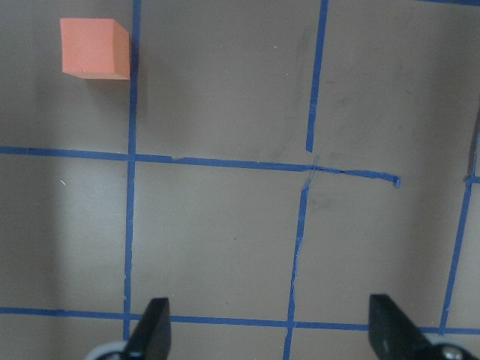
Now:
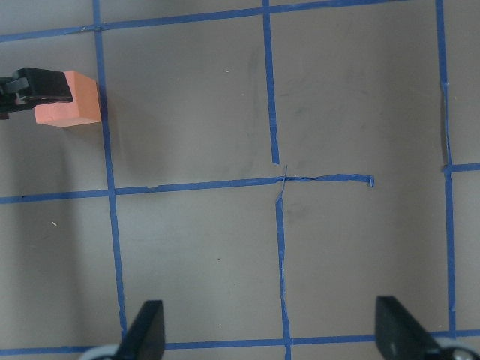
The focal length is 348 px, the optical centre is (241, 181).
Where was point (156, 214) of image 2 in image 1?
[177, 186]
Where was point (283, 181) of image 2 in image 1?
[313, 170]
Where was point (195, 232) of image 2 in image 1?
[215, 209]
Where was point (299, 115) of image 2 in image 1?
[340, 105]
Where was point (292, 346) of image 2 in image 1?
[294, 328]
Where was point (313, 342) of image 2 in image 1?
[315, 327]
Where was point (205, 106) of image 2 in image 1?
[246, 80]
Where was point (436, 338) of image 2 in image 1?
[427, 335]
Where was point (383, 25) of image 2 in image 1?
[439, 26]
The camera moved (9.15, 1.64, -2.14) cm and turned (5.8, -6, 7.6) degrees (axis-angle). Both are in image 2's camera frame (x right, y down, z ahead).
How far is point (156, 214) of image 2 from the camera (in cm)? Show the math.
Match in image 1: (177, 186)
Lens distortion: small
Without the rotation = (177, 186) rotated by (-5.8, 6, -7.6) degrees = (217, 227)
Shift in x = 217 − 156 = 61 px
Pixels from centre = 217 − 241 = -24 px
Depth = (focal length × move right − pixels from centre × move ahead) / shift = (348 × 9.15 − (-24) × (-2.14)) / 61 = (3184.2 − 51.36) / 61 = 3132.84 / 61 = 51.4 cm
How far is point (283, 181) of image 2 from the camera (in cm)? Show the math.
Match in image 1: (313, 170)
Lens distortion: small
Without the rotation = (313, 170) rotated by (-5.8, 6, -7.6) degrees = (352, 193)
Shift in x = 352 − 283 = 69 px
Pixels from centre = 352 − 241 = 111 px
Depth = (focal length × move right − pixels from centre × move ahead) / shift = (348 × 9.15 − 111 × (-2.14)) / 69 = (3184.2 − (-237.54)) / 69 = 3421.74 / 69 = 49.6 cm
